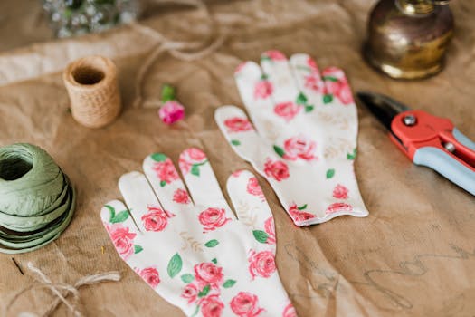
The spool of beige twine is less than 400 mm from camera, true? Reply YES or NO. Answer: NO
How far from the camera would you say the white glove with rose print located at (299, 134) is (millimetres)? Digits only. Answer: 848
For this image, determine the depth of the shear blade located at (382, 107). Answer in millimetres. Digits only. Answer: 859
Please determine how far apart the white glove with rose print located at (299, 134) and the spool of beige twine located at (92, 91) are. Answer in millimetres. Digits only. Answer: 226
More than 600 mm between the camera and point (330, 166)? Reply YES or NO. Answer: YES
Along the viewing direction, how far away is point (293, 71) (millimetres)? Digits only. Answer: 906
